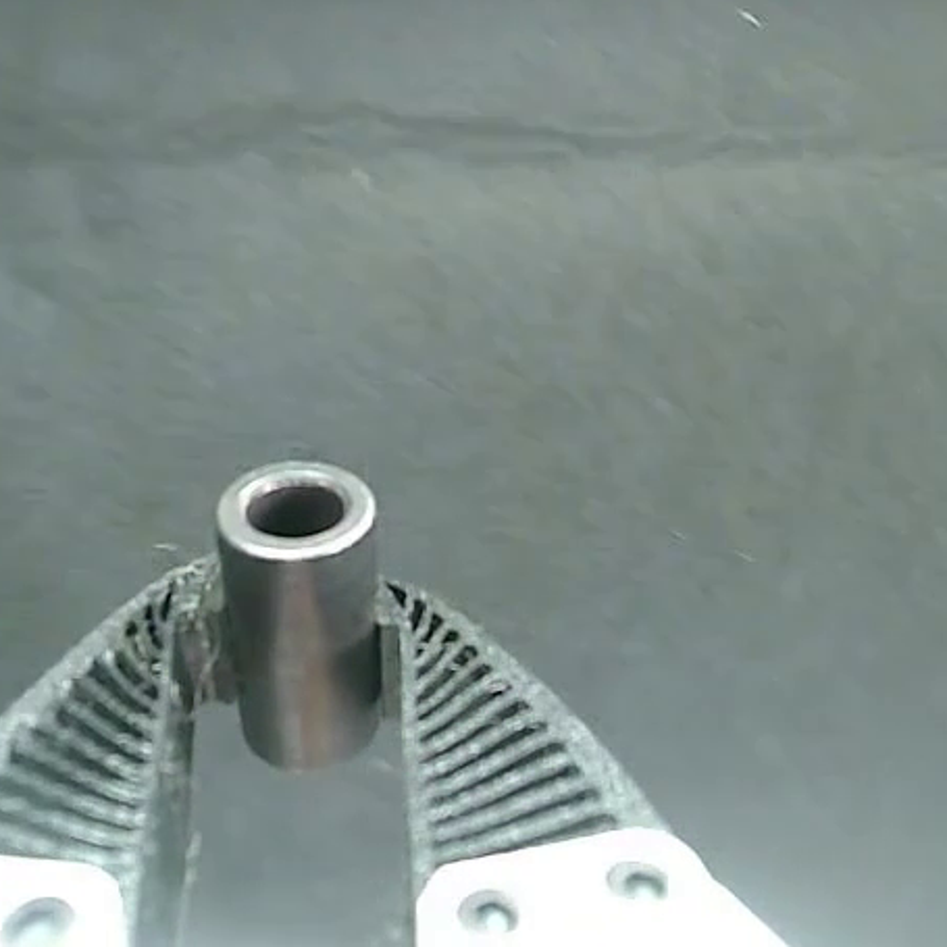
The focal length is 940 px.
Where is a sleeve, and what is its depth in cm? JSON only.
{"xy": [294, 571], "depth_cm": 11.0}
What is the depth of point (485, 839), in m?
0.085
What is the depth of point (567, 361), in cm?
23.5
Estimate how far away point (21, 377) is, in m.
0.175
